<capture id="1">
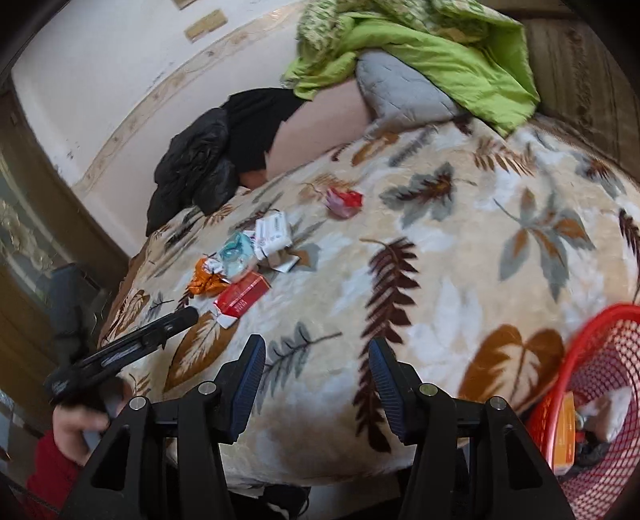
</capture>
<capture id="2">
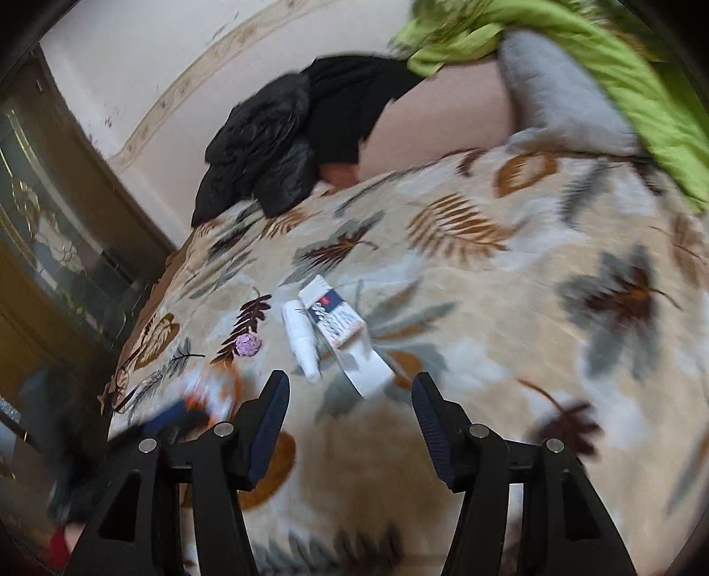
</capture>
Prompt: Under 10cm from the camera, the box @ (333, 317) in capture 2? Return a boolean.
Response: false

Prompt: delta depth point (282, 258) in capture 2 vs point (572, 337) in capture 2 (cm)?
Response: 27.9cm

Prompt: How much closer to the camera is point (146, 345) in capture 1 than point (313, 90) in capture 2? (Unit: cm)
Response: 34.3cm

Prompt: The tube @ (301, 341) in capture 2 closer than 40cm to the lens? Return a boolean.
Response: true

